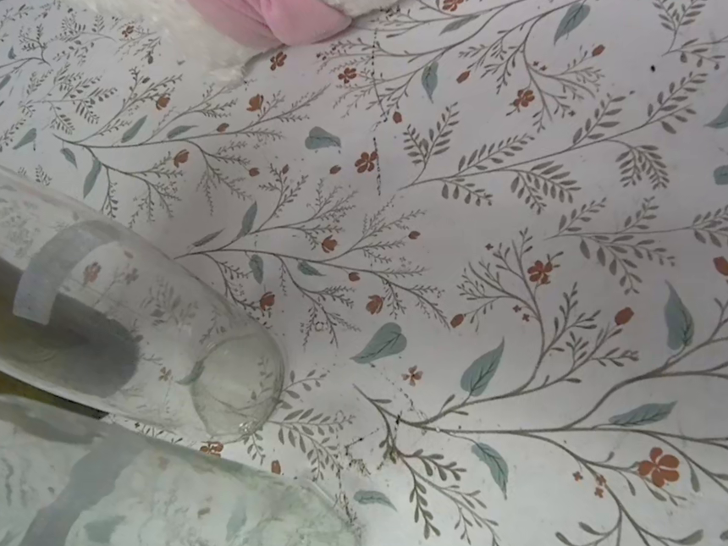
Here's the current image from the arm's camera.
- Distance of point (451,44) from the lens? In inches, please. Tell me briefly.
- That's 16.0 in.
- Give the range difference of point (323,250) relative to point (715,121). In inches, please. Tell me briefly.
- 2.8 in farther.
- Estimate depth: point (447,535). In inches, please. Tell me briefly.
- Roughly 10.8 in from the viewpoint.
- Depth reading at point (570,500)? In inches, please. Tell me briefly.
- Estimated at 10.2 in.
